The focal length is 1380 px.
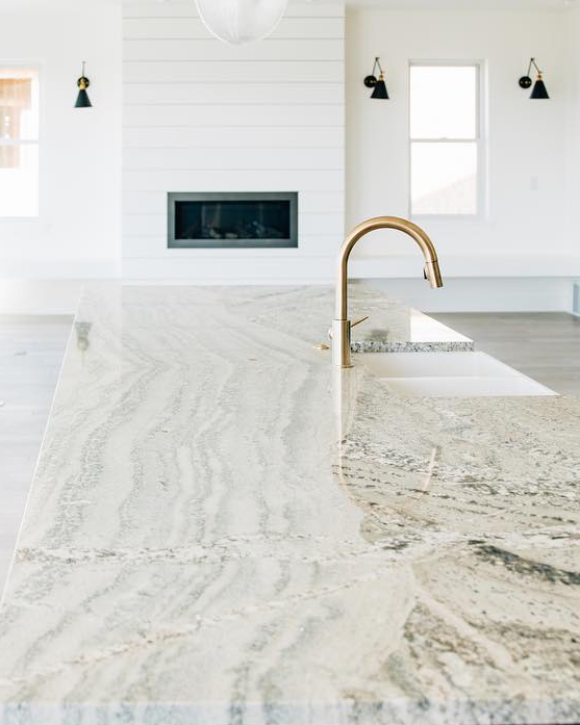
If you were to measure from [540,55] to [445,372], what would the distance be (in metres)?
9.30

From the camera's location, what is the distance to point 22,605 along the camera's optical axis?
1.31m

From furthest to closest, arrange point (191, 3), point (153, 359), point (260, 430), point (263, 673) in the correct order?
point (191, 3) > point (153, 359) > point (260, 430) > point (263, 673)

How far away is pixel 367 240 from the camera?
40.1ft

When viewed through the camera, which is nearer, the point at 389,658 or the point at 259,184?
the point at 389,658

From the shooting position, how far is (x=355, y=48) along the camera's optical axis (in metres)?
11.8

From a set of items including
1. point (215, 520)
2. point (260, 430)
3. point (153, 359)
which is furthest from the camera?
point (153, 359)

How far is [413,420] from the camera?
2.34m

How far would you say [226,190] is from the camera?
11.4 m

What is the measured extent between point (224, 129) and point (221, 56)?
58 cm

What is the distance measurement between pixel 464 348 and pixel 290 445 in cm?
130

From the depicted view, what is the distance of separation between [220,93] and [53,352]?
285cm

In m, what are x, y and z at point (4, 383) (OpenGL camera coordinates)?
(-1.73, -0.13, -8.33)

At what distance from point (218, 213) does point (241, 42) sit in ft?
24.6

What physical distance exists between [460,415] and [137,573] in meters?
1.08

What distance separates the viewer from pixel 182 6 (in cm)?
1110

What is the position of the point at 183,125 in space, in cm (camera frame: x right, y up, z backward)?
(-87, 193, -1132)

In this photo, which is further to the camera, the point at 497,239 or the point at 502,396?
the point at 497,239

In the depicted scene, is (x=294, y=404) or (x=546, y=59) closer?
(x=294, y=404)

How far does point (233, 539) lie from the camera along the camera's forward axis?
61.2 inches

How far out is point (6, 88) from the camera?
1203cm

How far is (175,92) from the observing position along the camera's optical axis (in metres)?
11.3

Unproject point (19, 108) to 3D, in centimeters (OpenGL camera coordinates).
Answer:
(-235, 220, -1202)
